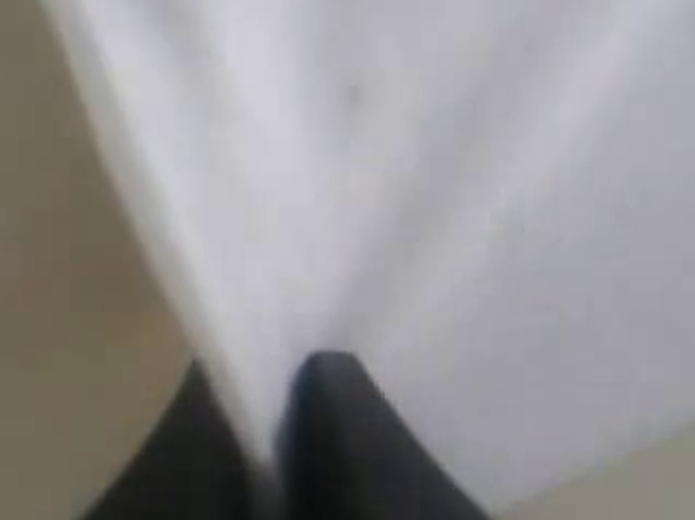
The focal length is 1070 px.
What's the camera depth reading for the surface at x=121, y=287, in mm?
It's 142mm away.
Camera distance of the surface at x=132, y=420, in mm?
Depth: 146mm.
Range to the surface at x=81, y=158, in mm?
Somewhere near 137mm.
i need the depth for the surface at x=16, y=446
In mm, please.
Roughly 139mm.
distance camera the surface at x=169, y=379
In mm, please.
It's about 148mm away.
